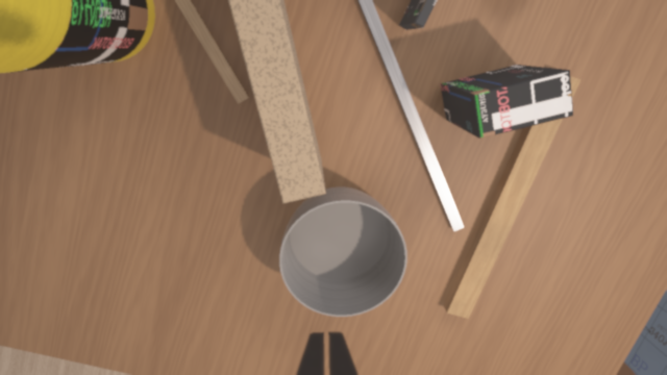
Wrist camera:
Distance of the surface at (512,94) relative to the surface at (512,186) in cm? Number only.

10

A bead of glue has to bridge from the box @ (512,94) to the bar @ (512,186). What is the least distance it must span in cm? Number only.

1

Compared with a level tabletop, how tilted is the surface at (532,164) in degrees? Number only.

0

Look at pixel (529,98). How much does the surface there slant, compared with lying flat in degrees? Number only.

0

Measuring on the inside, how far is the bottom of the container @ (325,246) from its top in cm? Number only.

5

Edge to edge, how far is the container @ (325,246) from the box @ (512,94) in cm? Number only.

8

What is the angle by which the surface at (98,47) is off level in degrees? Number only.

90

